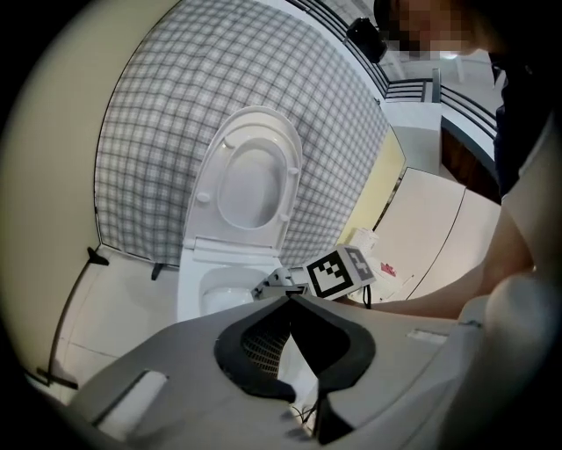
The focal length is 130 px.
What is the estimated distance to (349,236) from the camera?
134.3 cm

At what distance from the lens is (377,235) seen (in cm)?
118.6

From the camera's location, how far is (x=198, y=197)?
34.0cm

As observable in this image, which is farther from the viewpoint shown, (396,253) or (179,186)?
(396,253)

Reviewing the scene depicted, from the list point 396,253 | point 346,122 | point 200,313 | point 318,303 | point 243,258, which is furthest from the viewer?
point 396,253

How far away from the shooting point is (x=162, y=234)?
581 millimetres

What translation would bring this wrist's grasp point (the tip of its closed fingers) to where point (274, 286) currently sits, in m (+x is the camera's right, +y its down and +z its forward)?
(-0.023, 0.062, 0.128)

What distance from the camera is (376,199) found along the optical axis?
127.9 centimetres

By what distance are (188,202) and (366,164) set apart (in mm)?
1326

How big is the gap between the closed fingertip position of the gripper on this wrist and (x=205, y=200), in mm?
364

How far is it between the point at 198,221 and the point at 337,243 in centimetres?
126.5

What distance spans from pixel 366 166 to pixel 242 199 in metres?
1.097

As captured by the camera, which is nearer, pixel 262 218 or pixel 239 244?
pixel 239 244

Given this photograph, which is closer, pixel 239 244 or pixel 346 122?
pixel 239 244

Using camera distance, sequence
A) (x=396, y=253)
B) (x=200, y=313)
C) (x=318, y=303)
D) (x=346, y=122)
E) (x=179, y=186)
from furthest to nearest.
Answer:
(x=396, y=253) > (x=346, y=122) > (x=179, y=186) > (x=200, y=313) > (x=318, y=303)

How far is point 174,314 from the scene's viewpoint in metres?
0.475

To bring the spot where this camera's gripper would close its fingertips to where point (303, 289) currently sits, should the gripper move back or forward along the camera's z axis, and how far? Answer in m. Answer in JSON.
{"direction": "forward", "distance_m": 0.079}

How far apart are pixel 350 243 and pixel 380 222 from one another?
0.748m

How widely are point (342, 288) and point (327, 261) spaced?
0.040 meters

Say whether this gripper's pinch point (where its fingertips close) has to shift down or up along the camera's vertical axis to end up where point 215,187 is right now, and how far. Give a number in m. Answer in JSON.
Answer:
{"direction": "up", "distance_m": 0.169}

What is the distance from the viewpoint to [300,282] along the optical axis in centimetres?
111.9

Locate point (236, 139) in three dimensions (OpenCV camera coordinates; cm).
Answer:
(-13.7, -26.0, 34.6)

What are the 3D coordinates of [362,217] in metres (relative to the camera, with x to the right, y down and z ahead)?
(0.859, -0.091, 1.303)

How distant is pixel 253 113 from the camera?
1.236ft

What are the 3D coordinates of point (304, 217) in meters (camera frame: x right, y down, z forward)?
(0.157, -0.061, 0.941)

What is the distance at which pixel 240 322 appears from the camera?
63 mm

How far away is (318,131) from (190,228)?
2.653ft
